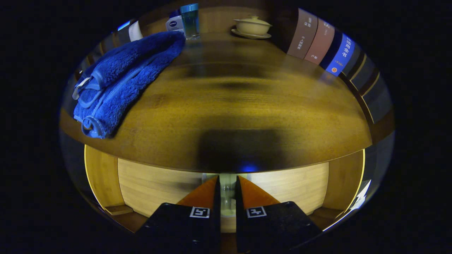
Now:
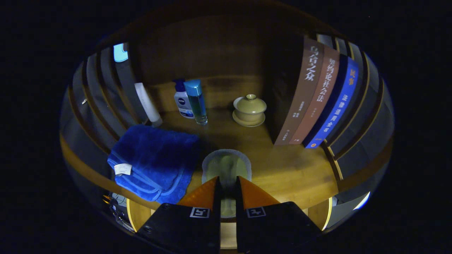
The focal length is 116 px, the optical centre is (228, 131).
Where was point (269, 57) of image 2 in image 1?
out of view
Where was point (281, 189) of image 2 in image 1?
[314, 100]
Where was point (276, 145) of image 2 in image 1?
[289, 54]
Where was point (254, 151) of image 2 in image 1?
[261, 52]
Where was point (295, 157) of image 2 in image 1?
[316, 73]
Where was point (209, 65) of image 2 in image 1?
out of view
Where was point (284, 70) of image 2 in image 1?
out of view
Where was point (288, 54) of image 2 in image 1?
out of view
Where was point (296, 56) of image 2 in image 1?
out of view
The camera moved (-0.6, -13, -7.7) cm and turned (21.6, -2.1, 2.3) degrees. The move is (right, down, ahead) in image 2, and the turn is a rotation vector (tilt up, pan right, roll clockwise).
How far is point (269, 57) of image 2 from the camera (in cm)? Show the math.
In image 1: out of view, so can't triangulate
Estimated depth ≈ 22.4 cm
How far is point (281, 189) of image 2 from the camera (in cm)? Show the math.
In image 1: (314, 100)
Lens distortion: too large to triangulate
Estimated depth ≈ 17.4 cm
